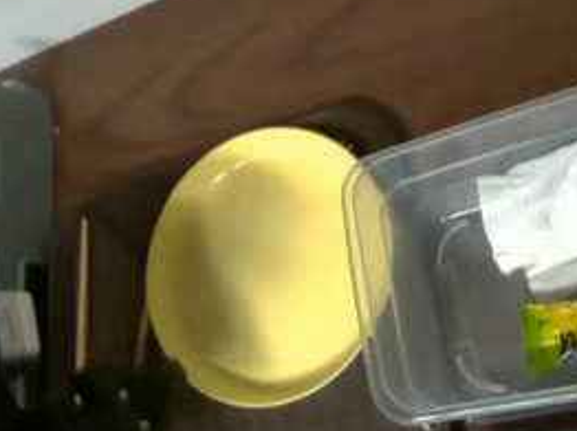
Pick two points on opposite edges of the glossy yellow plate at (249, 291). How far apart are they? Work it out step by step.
True span ~ 18.8 cm
Opposite edges: (247, 136), (257, 406)
Apparent span = sqrt((257 - 247)**2 + (406 - 136)**2) = 270 px
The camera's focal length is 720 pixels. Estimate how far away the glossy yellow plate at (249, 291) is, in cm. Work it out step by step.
Depth = focal length * true span / apparent span = 720 * 18.8 / 270 = 50.1 cm
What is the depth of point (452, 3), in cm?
48.5
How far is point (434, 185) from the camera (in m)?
0.395
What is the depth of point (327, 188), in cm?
48.7
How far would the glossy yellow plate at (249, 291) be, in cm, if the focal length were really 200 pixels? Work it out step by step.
Depth = focal length * true span / apparent span = 200 * 18.8 / 270 = 13.9 cm
